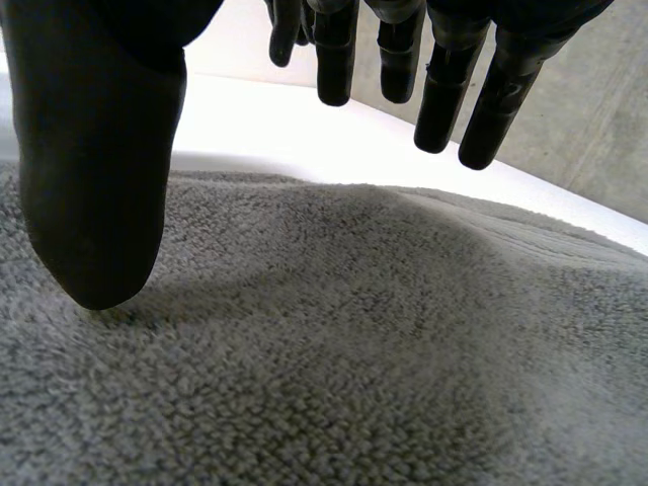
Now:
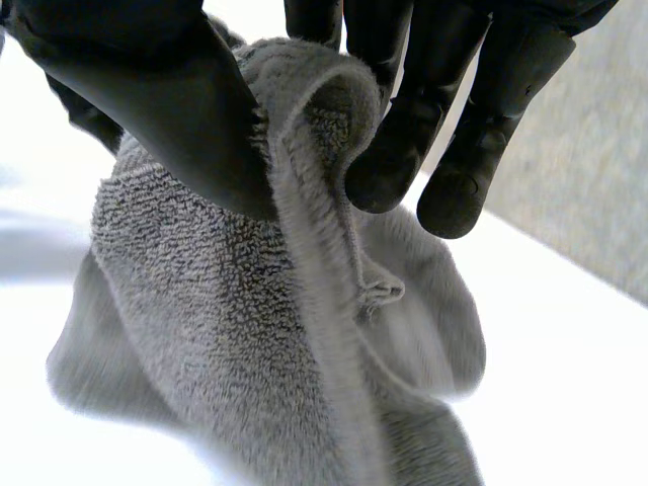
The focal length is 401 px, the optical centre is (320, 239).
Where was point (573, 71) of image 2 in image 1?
out of view
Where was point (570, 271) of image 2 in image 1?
[516, 173]
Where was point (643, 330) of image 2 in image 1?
[580, 207]
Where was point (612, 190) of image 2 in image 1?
[547, 94]
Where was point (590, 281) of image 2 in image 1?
[534, 179]
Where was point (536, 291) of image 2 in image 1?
[486, 179]
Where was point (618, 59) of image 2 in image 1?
out of view
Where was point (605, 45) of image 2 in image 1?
out of view
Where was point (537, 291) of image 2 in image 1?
[487, 179]
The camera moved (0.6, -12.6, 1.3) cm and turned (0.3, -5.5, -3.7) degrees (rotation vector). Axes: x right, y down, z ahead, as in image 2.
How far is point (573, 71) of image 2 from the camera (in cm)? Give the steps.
In image 1: out of view, so can't triangulate
Depth ≈ 57.5 cm
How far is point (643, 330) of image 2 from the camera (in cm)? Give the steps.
In image 1: (580, 207)
Lens distortion: small
Without the rotation = (580, 207) rotated by (-0.3, 5.5, 3.7) degrees = (640, 226)
Shift in y = 226 − 330 = -104 px
Pixels from centre = 226 − 239 = -13 px
Depth = (focal length × move down − pixels from centre × move ahead) ÷ shift = (401 × (-12.6) − (-13) × 1.3) ÷ (-104) = (-5052.6 − (-16.9)) ÷ (-104) = -5035.7 ÷ (-104) = 48.4 cm
